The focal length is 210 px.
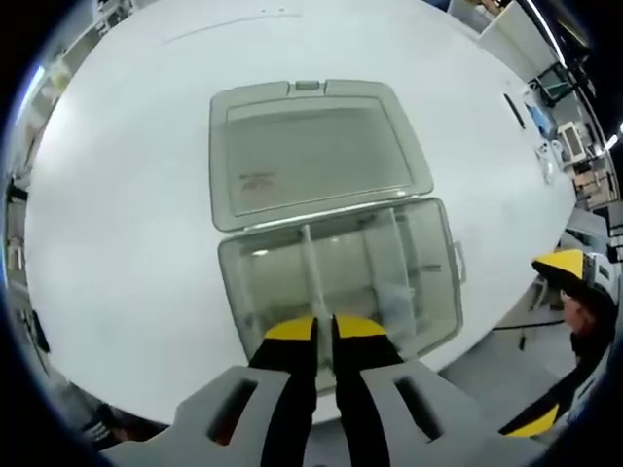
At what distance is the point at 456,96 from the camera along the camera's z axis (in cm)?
24.0

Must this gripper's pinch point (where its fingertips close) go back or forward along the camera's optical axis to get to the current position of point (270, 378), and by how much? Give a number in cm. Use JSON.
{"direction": "back", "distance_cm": 7.0}

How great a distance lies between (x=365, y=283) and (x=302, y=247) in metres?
0.062

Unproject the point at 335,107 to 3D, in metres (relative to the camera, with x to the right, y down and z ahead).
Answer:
(0.014, -0.110, 0.167)

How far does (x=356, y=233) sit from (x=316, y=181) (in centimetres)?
5.6

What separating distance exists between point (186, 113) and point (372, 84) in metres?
0.191

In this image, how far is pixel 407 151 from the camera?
16.0 cm

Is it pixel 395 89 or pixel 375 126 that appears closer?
pixel 375 126

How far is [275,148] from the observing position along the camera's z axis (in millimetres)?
148

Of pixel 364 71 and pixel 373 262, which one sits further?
pixel 364 71

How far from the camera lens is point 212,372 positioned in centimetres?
13.3

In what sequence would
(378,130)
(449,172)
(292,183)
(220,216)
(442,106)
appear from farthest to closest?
1. (442,106)
2. (449,172)
3. (378,130)
4. (292,183)
5. (220,216)

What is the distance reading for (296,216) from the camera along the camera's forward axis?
133mm

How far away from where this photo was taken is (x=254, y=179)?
0.136 metres

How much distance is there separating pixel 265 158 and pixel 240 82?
0.125m

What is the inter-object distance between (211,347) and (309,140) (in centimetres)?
19.4

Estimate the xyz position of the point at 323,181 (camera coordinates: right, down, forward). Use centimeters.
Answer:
(0.3, -3.4, 15.3)

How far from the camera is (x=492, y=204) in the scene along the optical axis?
21.5cm

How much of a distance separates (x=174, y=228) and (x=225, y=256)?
0.079 m

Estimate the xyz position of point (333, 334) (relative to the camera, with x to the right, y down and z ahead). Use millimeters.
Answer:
(6, 48, 84)

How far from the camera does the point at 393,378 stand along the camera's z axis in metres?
0.049

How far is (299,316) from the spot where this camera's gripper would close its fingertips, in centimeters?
4.0

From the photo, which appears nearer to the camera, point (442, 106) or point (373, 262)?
point (373, 262)

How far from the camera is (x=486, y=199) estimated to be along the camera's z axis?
21.3 centimetres

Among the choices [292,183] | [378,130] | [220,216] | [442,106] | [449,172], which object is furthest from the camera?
[442,106]

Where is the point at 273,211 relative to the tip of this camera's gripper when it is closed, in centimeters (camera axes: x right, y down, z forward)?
(-2.8, -6.1, 0.8)

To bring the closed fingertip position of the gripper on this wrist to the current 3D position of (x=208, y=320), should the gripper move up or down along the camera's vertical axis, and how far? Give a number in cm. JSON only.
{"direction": "down", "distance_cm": 2.7}
